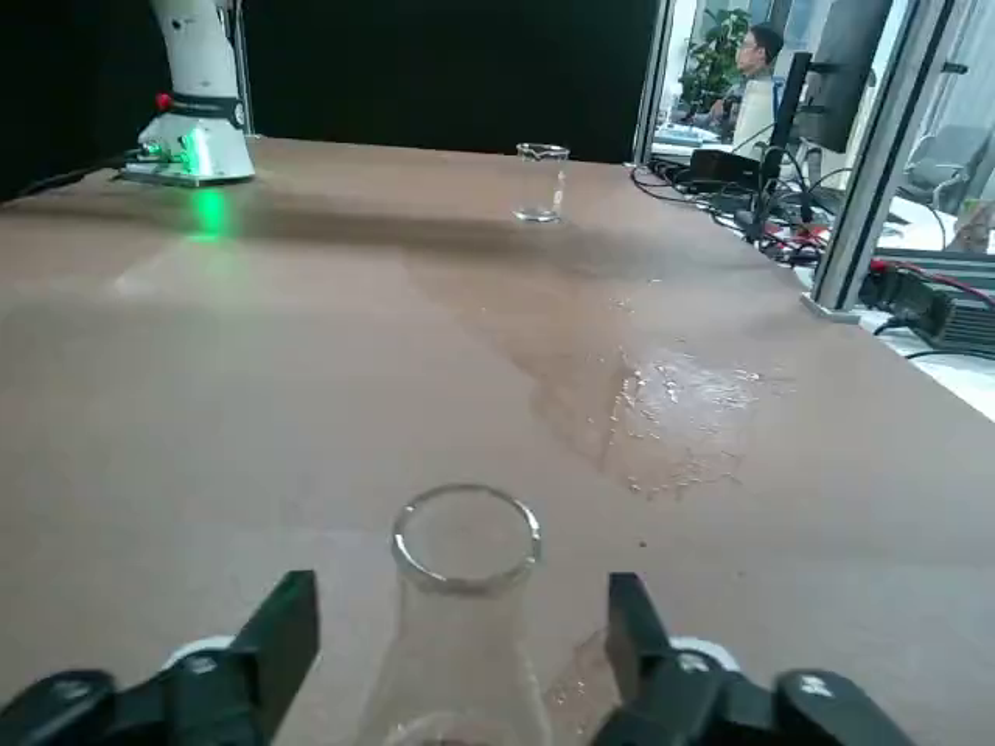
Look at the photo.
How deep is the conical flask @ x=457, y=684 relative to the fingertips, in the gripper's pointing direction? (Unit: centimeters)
9.6 centimeters
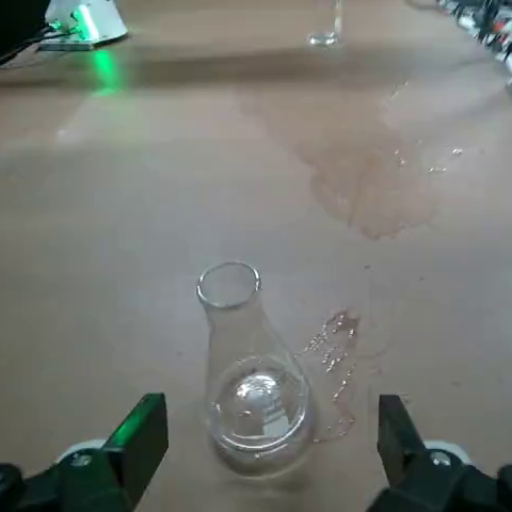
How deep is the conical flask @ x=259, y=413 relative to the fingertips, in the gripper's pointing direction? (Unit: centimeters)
16.1 centimeters
